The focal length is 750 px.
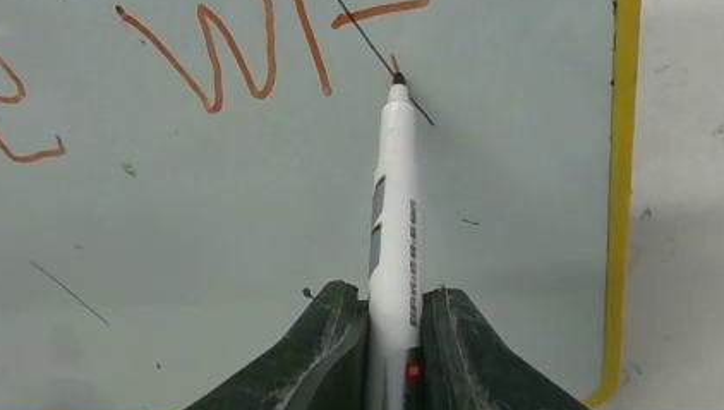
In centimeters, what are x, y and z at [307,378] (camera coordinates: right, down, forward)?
(-0.7, 2.1, 9.2)

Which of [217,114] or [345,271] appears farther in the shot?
[345,271]

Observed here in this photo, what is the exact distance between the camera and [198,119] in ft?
0.658

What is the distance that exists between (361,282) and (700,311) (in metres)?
0.150

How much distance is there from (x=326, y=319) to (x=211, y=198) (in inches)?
4.27

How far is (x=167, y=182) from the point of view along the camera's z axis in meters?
0.216

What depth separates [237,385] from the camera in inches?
3.60

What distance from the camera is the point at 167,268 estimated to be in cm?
23.8

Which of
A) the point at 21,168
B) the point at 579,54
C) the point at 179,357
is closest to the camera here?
the point at 579,54

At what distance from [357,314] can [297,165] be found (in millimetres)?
90

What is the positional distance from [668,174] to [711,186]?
0.72 inches

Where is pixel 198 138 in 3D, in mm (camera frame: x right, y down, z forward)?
(-44, -18, 204)

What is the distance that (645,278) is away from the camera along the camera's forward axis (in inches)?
11.77

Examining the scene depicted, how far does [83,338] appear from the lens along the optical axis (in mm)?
267

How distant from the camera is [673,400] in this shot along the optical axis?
0.278m

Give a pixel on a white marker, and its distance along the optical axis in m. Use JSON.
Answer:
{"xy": [390, 199], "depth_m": 0.146}

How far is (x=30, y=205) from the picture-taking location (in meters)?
0.229
